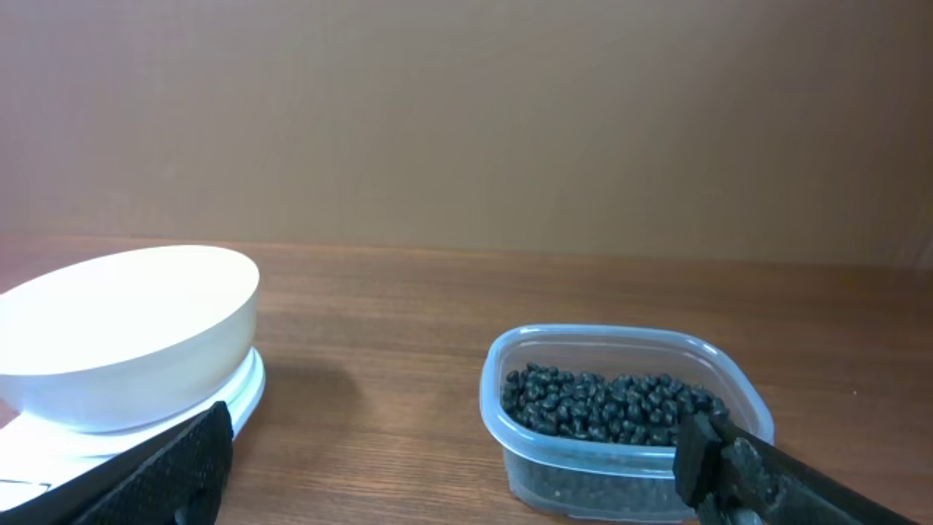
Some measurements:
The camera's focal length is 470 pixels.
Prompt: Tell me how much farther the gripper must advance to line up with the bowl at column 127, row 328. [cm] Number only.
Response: 24

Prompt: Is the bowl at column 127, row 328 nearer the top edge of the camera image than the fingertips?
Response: yes

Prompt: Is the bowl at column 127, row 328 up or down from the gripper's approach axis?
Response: down

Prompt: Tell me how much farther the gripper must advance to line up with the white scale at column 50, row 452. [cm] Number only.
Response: 14

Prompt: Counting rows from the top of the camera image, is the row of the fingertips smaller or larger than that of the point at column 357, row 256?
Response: larger

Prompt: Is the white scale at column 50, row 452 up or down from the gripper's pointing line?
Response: down

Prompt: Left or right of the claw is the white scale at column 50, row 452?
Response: left

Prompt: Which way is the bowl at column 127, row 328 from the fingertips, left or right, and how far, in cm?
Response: 27 left

